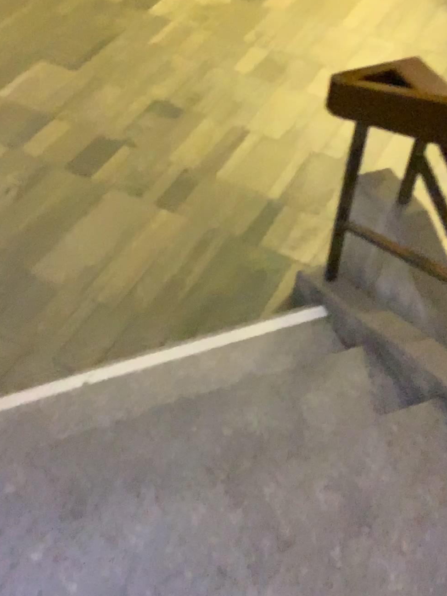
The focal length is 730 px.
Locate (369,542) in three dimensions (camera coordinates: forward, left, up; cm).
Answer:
(167, -32, -54)

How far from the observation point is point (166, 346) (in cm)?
268

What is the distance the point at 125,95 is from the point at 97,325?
1560 millimetres

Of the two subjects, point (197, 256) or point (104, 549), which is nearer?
point (104, 549)

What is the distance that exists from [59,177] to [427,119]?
1.97 meters

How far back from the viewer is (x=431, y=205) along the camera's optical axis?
7.60ft

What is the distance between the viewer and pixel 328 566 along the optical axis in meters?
1.63

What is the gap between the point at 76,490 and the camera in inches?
78.3

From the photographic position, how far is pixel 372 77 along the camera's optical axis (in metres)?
2.21

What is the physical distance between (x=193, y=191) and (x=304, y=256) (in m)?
0.61

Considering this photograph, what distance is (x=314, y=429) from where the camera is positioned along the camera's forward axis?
2.13 meters

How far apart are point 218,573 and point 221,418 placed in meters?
0.55

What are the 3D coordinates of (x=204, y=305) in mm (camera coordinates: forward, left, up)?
(2843, 75, -26)

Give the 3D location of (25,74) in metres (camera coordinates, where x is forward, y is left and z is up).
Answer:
(3.88, 1.08, 1.22)

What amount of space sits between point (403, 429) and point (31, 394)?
1.18 meters

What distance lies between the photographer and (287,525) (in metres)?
1.80

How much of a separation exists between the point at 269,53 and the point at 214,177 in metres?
1.17

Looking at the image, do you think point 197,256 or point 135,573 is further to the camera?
point 197,256

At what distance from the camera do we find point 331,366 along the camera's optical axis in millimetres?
2429

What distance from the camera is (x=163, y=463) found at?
2.06 metres
